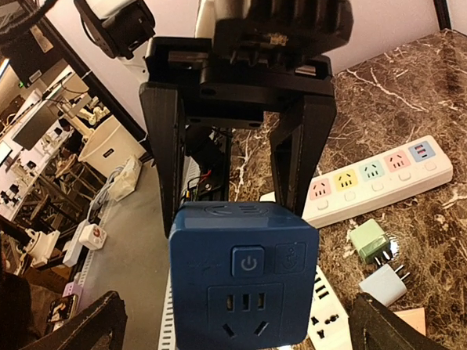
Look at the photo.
Operator: A laser rangefinder at the camera fires one pulse that strikes both the small white socket strip at (416, 167) and the dark blue plug block at (244, 257). Does the reflection off the small white socket strip at (416, 167) come back later?
Robot: yes
Operator: If someone accidentally deleted half the image and the small white socket strip at (416, 167) vanished, which half went, right or left?
Robot: right
Operator: A person faces the camera. To push the dark blue plug block at (244, 257) toward the small white socket strip at (416, 167), which way should they slide it, their left or right?
Robot: left
Operator: If both were identical tools, which would look larger to this wrist camera, the small white socket strip at (416, 167) or the dark blue plug block at (244, 257)?
Robot: the dark blue plug block
